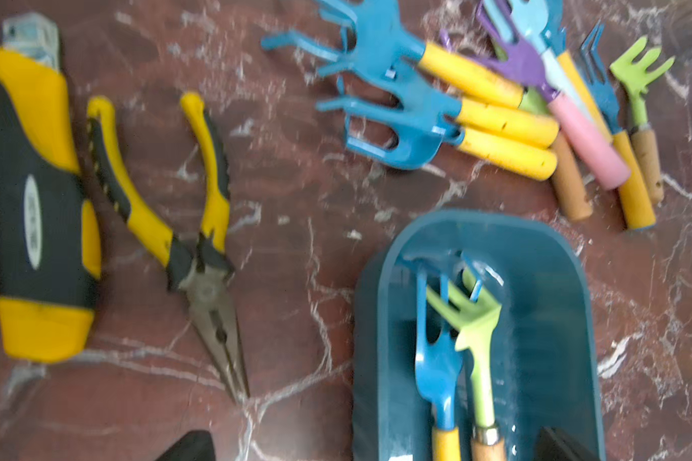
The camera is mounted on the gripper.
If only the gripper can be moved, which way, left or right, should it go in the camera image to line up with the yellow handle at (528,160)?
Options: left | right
right

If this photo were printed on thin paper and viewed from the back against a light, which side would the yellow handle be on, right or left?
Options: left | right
left

